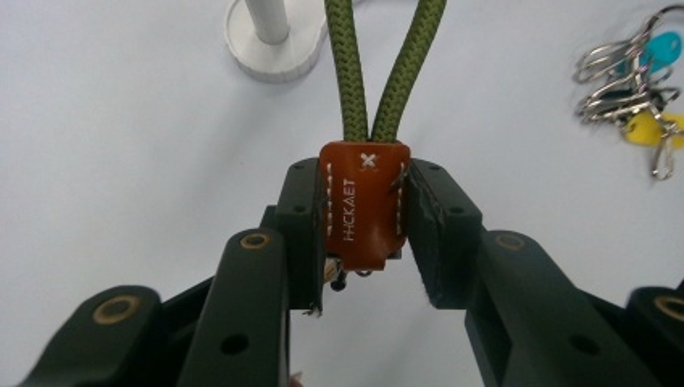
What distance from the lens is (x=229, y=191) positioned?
8.59 inches

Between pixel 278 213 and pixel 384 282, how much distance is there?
0.156 meters

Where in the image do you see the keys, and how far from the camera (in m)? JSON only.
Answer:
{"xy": [638, 97], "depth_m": 0.218}

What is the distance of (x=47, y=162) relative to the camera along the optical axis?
0.212 m

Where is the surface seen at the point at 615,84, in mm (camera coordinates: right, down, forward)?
(175, -69, 221)

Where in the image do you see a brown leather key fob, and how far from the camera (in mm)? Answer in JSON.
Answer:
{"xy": [363, 205], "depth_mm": 102}

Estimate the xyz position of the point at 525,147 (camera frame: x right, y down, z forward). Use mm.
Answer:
(122, -30, 230)

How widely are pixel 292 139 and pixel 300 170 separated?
0.122 metres

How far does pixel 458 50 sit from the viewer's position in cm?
22.9

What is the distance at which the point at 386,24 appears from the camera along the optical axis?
0.744ft

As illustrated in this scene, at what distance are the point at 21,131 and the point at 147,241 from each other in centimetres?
10.1

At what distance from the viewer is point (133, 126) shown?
0.709ft

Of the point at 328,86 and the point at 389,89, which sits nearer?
the point at 389,89

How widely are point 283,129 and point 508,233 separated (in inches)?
6.56

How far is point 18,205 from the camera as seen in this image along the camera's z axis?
0.689 feet

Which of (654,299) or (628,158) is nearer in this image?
(654,299)

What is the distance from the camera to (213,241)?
217 millimetres

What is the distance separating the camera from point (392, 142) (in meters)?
0.104

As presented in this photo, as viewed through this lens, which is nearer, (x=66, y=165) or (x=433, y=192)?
(x=433, y=192)
